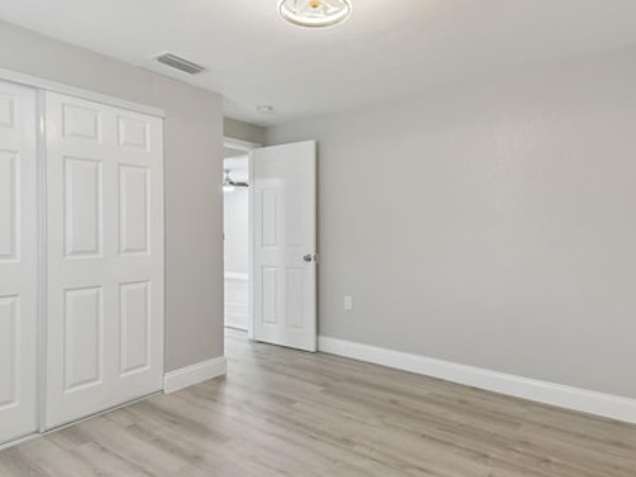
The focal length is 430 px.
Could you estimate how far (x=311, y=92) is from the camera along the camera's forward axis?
372cm

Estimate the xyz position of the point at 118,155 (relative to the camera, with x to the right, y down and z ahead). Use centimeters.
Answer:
(-141, -58, 297)

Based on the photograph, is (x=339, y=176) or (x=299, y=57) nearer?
(x=299, y=57)

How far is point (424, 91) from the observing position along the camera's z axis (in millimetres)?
3745

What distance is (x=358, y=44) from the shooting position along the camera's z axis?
2.77 metres

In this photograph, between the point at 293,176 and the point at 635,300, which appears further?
the point at 293,176

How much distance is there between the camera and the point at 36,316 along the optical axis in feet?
8.49

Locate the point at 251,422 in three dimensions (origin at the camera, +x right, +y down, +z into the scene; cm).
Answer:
(-44, 120, 281)

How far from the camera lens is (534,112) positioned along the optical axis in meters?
3.24

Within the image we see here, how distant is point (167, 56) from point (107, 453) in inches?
99.0

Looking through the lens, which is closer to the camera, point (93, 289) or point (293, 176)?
point (93, 289)

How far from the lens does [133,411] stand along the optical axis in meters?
2.94

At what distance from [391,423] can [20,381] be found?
7.54 ft

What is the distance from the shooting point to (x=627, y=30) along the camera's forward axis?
2.64m

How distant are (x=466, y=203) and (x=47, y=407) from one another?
332 cm

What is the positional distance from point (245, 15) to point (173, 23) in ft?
1.46

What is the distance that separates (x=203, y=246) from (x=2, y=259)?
1.45 metres

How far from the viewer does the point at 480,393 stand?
132 inches

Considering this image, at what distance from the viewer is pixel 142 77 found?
3131mm

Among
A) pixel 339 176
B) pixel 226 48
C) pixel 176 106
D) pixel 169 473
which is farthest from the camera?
pixel 339 176

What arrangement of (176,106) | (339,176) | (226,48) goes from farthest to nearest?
(339,176) → (176,106) → (226,48)

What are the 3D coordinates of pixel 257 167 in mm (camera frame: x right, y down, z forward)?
(-682, -795, 4806)

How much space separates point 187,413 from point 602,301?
2939 millimetres
